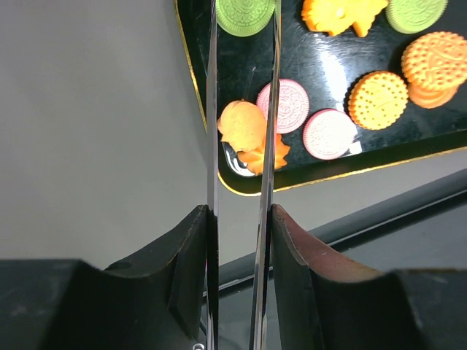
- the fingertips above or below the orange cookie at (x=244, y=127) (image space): below
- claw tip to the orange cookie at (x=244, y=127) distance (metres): 0.100
